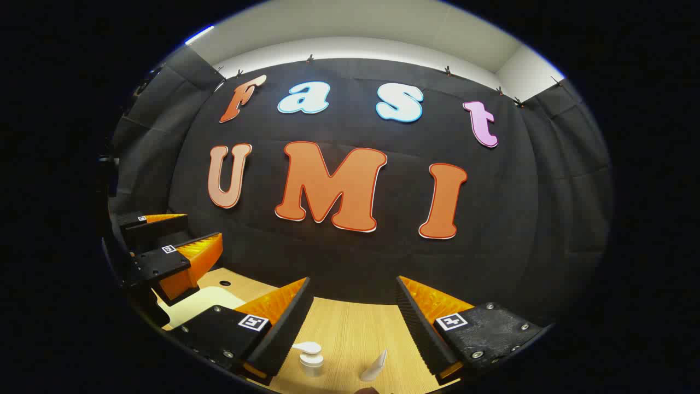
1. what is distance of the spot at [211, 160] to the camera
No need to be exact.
58cm
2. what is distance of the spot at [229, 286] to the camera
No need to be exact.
51cm
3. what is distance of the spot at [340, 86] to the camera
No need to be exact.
59cm
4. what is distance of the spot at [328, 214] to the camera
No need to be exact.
56cm
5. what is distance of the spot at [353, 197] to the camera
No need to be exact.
56cm
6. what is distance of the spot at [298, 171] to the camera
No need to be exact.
57cm
